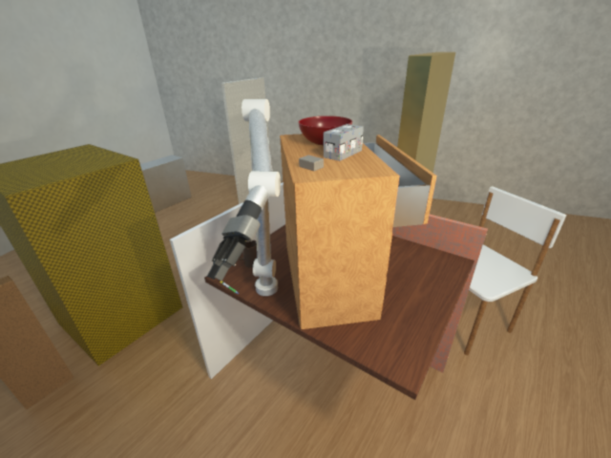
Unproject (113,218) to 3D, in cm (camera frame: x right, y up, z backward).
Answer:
(-103.6, 5.4, -170.0)

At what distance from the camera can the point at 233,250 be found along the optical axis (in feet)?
2.363

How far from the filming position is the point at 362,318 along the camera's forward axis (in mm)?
1070

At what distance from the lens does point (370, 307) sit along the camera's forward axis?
1.051 m

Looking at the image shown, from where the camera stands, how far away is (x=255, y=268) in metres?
1.155

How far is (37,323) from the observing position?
158.6 cm

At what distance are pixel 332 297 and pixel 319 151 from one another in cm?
47.3

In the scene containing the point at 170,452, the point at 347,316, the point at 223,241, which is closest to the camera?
the point at 223,241

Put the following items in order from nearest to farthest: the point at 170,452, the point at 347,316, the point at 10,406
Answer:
the point at 347,316 < the point at 170,452 < the point at 10,406

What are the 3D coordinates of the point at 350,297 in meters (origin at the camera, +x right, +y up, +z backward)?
(0.146, -0.219, -1.014)

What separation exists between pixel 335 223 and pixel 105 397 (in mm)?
1706

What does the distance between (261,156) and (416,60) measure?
177.2 cm

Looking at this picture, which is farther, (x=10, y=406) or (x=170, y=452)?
(x=10, y=406)

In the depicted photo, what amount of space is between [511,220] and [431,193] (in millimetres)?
1272

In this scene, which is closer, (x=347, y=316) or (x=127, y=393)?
(x=347, y=316)

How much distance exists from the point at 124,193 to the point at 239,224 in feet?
4.213

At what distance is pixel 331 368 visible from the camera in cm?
182.2

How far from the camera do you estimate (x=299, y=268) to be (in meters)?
0.928

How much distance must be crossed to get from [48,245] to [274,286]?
3.751 ft

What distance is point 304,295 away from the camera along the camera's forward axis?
98.3 centimetres

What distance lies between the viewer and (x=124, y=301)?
189.0 centimetres

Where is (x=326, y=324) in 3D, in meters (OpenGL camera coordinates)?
(0.069, -0.323, -1.062)
